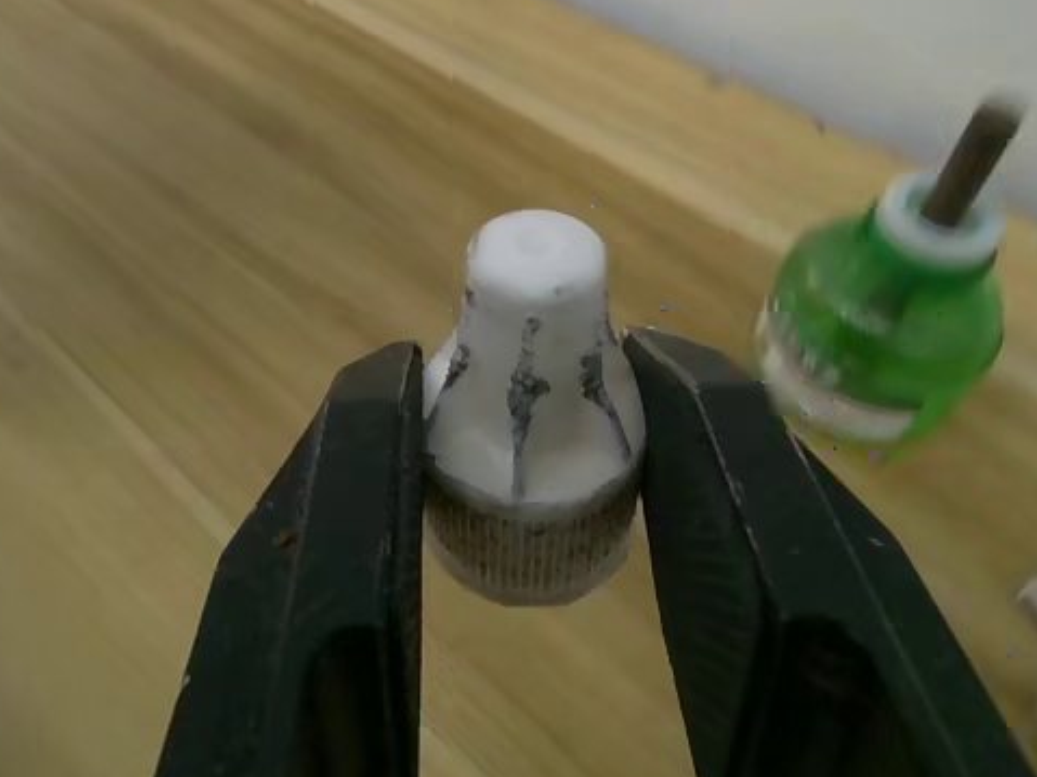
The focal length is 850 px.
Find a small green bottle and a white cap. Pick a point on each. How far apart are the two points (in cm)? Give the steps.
Small green bottle: at (877, 330), depth ≈ 15.1 cm
White cap: at (531, 397), depth ≈ 8.0 cm
Gap across the image ≈ 6.9 cm
Depth gap = 15.1 − 8.0 = 7.1 cm
Total distance = √(gap across the image² + depth gap²) = √(6.9² + 7.1²) = 9.9 cm
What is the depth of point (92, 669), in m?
0.144
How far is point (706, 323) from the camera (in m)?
0.191
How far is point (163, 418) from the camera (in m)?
0.175
